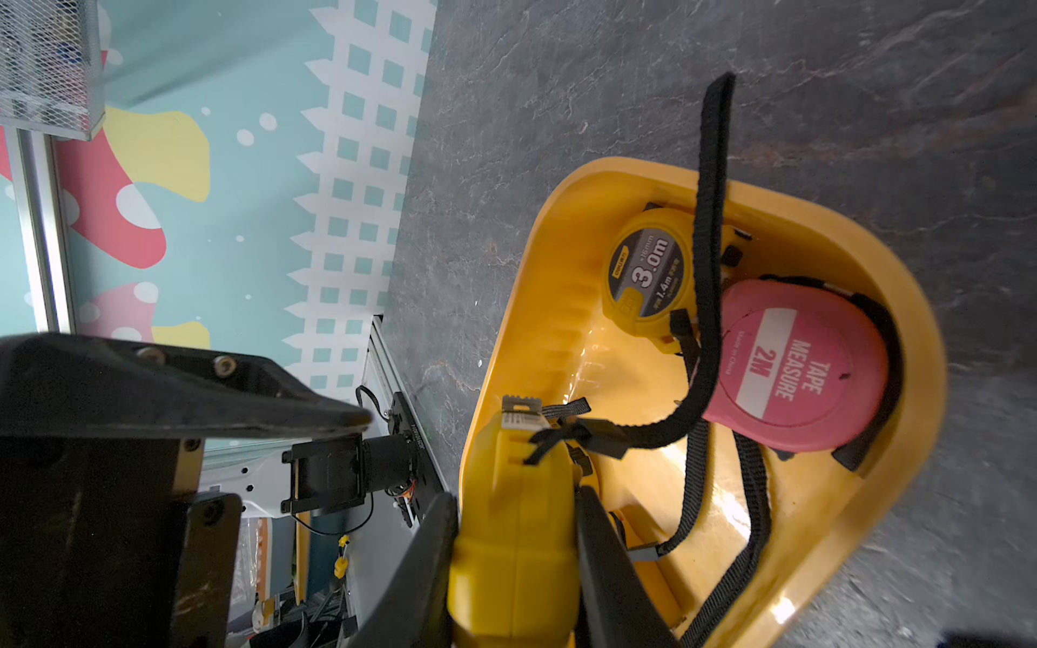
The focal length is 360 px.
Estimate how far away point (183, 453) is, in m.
0.127
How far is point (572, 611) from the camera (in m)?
0.073
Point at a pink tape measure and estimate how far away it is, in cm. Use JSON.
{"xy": [796, 365], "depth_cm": 13.4}
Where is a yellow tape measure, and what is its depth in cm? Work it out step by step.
Location: (513, 539)
Opposite edges: (459, 529), (574, 529)
Size in pixels = 574 − 459 = 115 px
Real size ≈ 2.5 cm
Depth = focal length × real size / size in pixels = 360 × 2.5 / 115 = 7.8 cm
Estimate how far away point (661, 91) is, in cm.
21.5
